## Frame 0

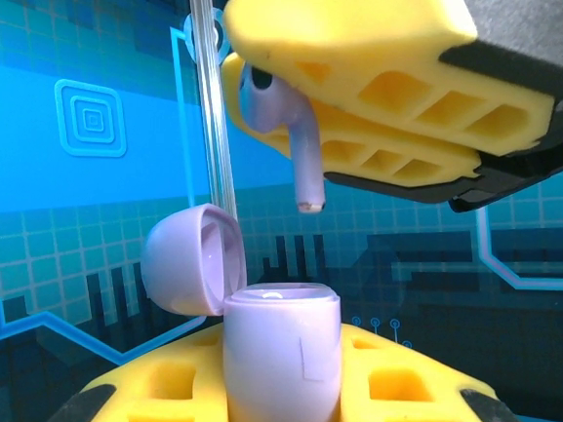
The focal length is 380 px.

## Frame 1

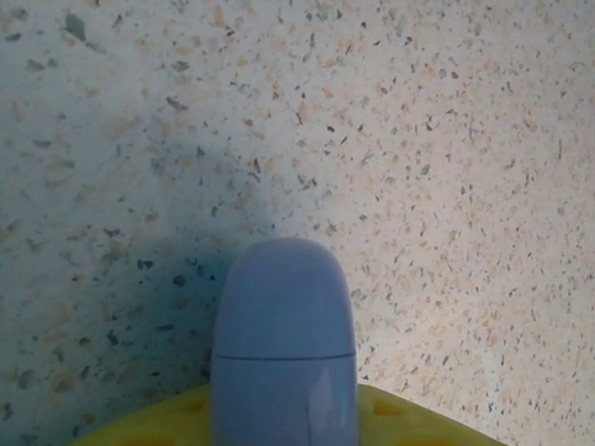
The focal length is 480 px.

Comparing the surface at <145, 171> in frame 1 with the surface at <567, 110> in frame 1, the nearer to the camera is the surface at <145, 171> in frame 1.
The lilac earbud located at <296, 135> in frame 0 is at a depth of 7.7 cm.
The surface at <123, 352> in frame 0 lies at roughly 61.5 cm from the camera.
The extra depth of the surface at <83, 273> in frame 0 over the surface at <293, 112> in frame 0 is 49.2 cm.
